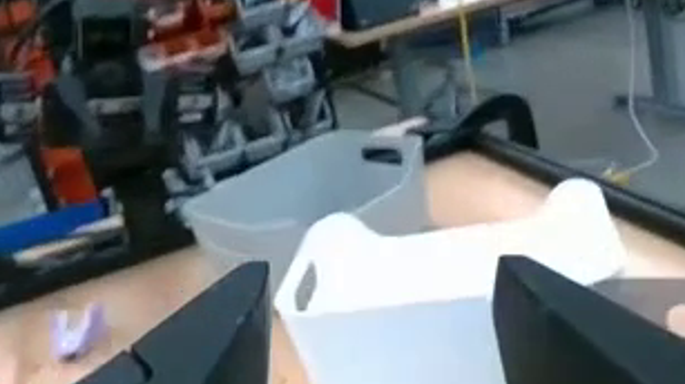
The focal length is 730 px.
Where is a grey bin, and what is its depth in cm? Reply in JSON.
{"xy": [355, 173], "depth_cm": 74.0}
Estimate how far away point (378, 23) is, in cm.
254.2
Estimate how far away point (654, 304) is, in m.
0.349
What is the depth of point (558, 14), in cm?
549.0
